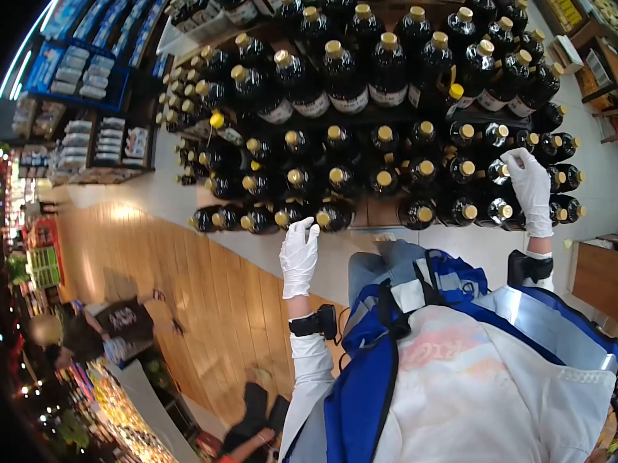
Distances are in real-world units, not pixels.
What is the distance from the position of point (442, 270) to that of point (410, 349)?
0.269 metres

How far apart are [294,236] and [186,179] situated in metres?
0.616

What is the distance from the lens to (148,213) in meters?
2.053

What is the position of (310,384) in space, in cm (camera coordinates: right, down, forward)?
(-0.4, 27.4, 36.1)

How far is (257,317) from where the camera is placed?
5.846ft

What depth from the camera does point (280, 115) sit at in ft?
2.005

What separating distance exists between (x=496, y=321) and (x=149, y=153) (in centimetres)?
269.9

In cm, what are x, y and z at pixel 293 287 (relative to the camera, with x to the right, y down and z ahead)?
(-3.0, 10.6, 44.4)

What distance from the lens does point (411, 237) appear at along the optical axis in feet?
4.529

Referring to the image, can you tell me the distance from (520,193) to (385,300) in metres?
0.339

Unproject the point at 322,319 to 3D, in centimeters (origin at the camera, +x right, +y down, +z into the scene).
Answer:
(2.4, 17.1, 44.1)

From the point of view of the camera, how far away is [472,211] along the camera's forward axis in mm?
475

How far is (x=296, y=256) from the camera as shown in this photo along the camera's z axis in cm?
46.6

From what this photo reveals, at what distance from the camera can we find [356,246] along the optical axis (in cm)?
145.1

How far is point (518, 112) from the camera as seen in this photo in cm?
44.1

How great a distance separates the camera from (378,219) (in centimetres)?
85.2
